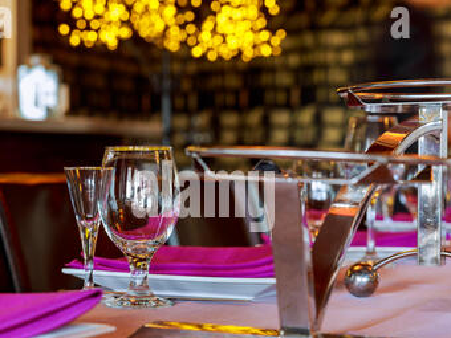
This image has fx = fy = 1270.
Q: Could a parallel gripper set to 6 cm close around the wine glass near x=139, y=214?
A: no
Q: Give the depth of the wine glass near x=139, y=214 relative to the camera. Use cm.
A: approx. 131.7 cm
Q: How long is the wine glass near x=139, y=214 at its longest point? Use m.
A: approx. 0.168 m
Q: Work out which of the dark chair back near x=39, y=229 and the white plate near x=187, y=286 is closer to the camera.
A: the white plate
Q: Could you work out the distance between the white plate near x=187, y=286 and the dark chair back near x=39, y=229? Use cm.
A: approx. 54.2 cm
